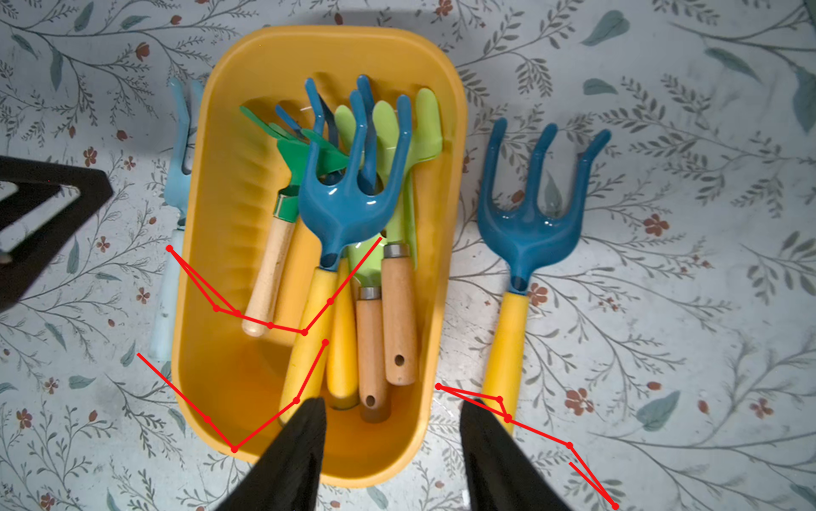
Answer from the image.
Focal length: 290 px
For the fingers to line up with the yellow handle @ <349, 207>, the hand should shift 4 centimeters to the left.
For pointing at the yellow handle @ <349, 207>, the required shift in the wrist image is up.
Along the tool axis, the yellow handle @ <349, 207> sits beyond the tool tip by 13 centimeters.
